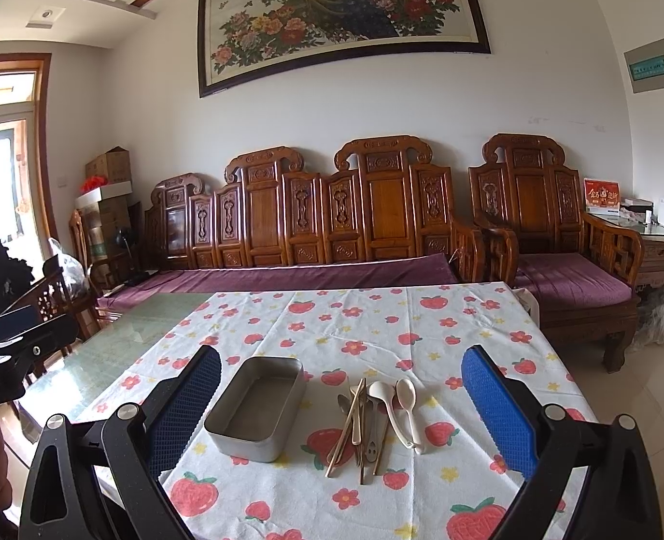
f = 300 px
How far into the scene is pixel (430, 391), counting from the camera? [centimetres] 47.7
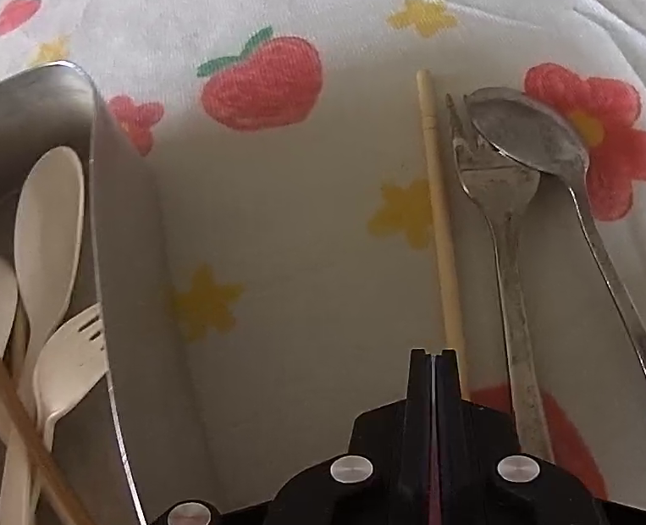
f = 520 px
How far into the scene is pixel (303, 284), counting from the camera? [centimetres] 16.4
